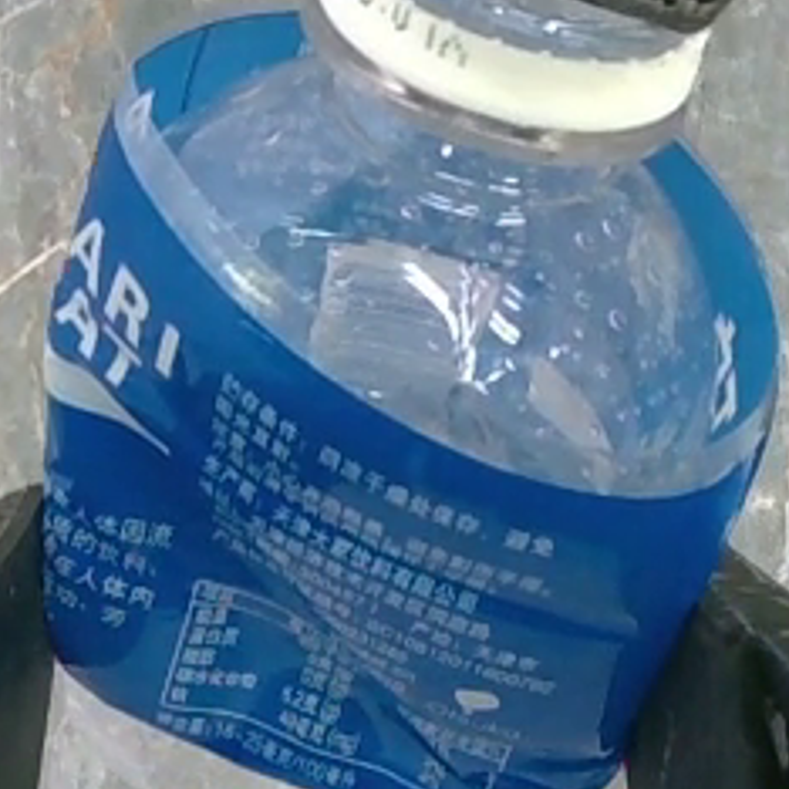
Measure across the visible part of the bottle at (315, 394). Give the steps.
Physical span: about 6.3 cm
Edges: (48, 393), (770, 397)
Apparent span = sqrt((770 - 48)^2 + (397 - 393)^2) = 722 px
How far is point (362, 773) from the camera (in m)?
0.134
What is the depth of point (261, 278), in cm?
10.1
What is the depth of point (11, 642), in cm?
12.3
